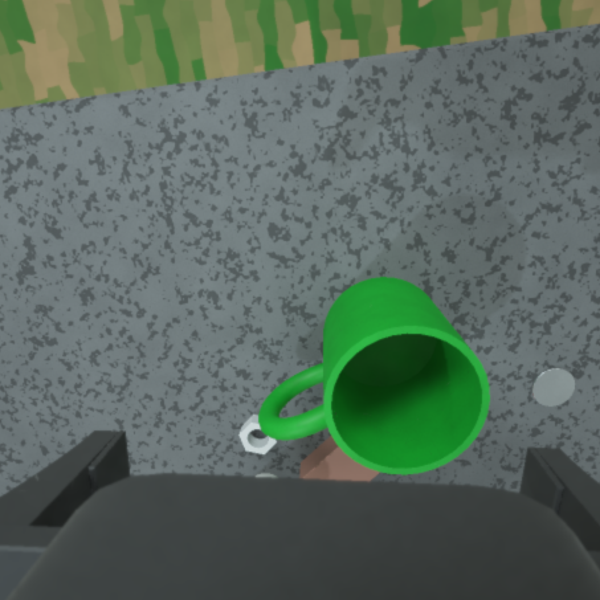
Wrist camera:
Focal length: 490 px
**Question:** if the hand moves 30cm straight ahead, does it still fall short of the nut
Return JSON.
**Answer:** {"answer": false}

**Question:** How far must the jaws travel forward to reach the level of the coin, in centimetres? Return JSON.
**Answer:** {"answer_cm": 15.3}

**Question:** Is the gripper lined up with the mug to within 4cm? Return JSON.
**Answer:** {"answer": false}

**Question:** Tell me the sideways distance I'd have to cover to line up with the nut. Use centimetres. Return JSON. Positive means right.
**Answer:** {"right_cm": -4.4}

